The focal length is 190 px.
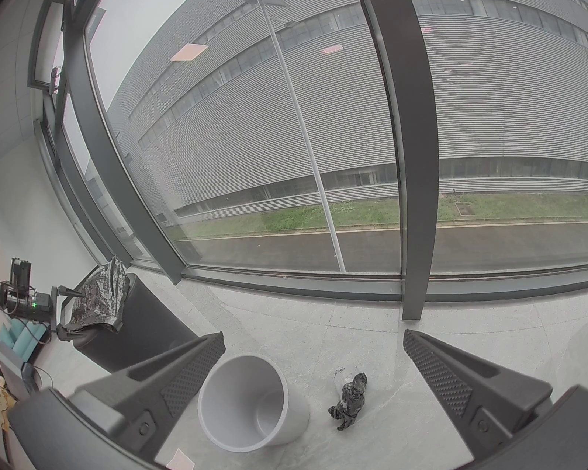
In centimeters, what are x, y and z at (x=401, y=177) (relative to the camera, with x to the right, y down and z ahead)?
(26.1, -14.3, 41.7)

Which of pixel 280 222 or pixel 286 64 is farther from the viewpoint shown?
pixel 280 222

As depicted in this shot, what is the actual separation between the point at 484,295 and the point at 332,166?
0.677 meters

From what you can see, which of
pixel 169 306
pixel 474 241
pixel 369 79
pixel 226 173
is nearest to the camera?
pixel 369 79

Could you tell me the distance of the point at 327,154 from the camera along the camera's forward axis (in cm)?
52.2

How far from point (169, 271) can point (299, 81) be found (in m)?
1.381

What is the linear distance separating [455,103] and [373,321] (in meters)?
0.700

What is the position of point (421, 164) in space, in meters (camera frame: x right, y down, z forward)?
(0.228, -0.129, 0.292)

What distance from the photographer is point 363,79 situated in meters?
0.369

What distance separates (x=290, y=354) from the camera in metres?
0.614

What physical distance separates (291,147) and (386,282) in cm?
58.4

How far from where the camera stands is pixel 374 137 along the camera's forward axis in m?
0.445

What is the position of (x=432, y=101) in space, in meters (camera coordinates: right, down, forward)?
(0.217, -0.218, 0.223)

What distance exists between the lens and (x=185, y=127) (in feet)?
2.117

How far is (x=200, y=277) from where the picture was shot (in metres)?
1.167

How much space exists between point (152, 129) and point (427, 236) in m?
1.121

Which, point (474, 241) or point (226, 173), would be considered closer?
point (474, 241)

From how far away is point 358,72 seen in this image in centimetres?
36.3

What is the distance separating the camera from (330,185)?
1.894 ft

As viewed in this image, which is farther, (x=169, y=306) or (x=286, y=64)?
(x=169, y=306)

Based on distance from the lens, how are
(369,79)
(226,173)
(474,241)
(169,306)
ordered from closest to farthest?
(369,79) → (474,241) → (226,173) → (169,306)

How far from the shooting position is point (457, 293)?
0.503 m

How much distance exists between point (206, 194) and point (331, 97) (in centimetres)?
64.6
